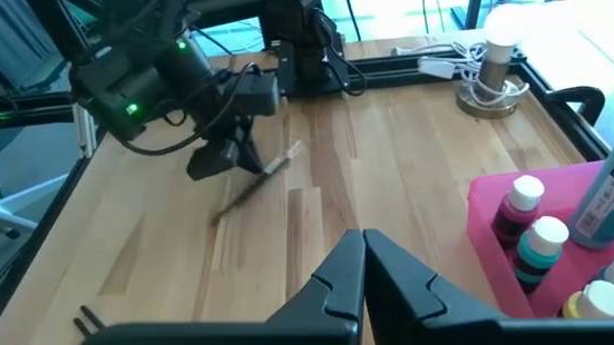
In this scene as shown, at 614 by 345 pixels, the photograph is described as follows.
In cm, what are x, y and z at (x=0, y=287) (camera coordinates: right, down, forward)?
(-35.3, 13.4, 43.8)

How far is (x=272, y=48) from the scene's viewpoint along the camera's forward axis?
75.6 centimetres

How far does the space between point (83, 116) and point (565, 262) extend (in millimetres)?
692

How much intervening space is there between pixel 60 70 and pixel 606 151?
3157 millimetres

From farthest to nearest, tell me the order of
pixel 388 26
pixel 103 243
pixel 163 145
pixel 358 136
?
pixel 388 26 > pixel 163 145 > pixel 358 136 > pixel 103 243

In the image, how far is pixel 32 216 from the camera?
1.61 m

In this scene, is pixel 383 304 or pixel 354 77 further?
pixel 354 77

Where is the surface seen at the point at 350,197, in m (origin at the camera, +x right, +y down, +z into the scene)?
(0.057, 0.033, 0.467)

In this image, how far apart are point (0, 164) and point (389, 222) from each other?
2.28m

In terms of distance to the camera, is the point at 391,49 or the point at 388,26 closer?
the point at 391,49

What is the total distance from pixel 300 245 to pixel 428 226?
0.504 feet

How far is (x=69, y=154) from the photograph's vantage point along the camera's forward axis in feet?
6.44

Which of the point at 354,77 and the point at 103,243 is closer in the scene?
the point at 103,243

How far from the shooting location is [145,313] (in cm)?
39.0

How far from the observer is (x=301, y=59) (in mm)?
605

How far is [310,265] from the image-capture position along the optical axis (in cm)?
40.4

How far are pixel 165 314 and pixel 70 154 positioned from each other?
6.302ft

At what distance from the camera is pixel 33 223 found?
4.862ft

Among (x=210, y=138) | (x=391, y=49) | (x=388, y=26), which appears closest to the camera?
(x=210, y=138)

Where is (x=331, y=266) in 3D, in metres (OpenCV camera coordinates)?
(0.005, 0.020, 0.077)

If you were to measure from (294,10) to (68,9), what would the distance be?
0.32 metres

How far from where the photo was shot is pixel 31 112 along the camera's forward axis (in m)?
0.69

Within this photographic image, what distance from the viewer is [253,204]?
48.1 cm
